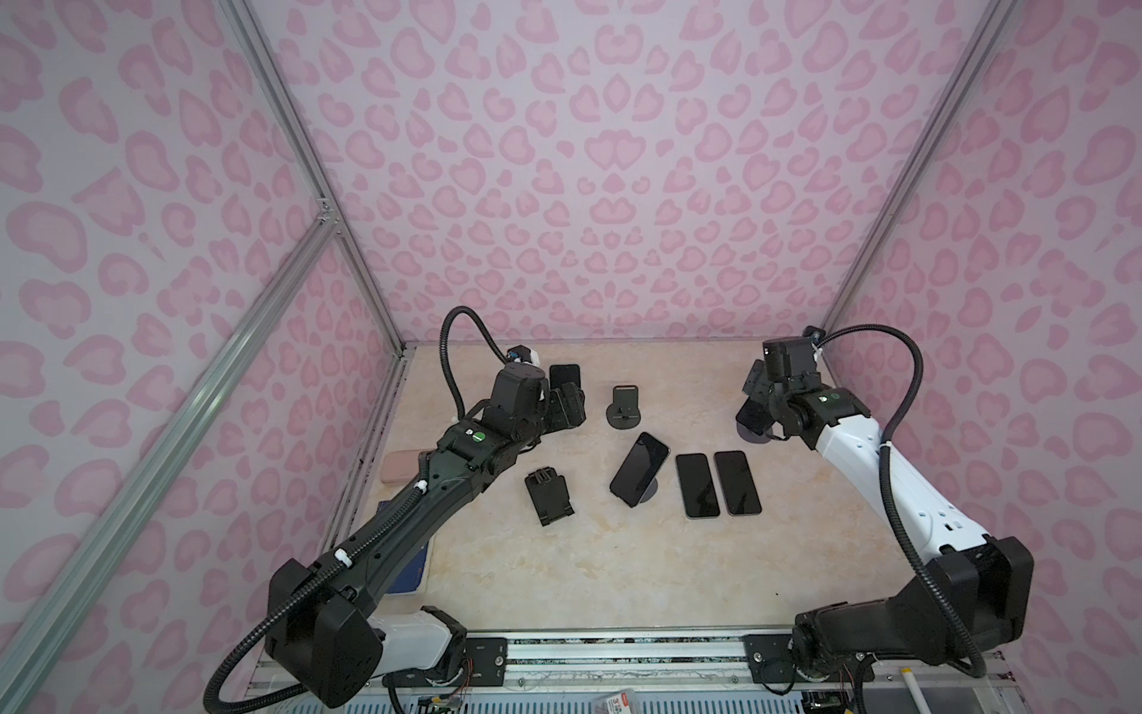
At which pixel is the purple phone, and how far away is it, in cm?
(696, 483), 95.2 cm
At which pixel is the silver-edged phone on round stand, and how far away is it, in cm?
(738, 489), 94.7 cm
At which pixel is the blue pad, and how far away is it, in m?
(417, 575), 0.820 m
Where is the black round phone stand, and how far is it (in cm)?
(623, 415), 102.3 cm
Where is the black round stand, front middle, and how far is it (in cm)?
(652, 493), 94.6 cm
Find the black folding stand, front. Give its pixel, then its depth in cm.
(548, 489), 86.5 cm
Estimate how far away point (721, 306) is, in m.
1.186
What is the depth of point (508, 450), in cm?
56.1
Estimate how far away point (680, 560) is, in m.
0.860
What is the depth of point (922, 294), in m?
0.920
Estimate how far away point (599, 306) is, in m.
1.174
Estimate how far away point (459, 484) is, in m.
0.507
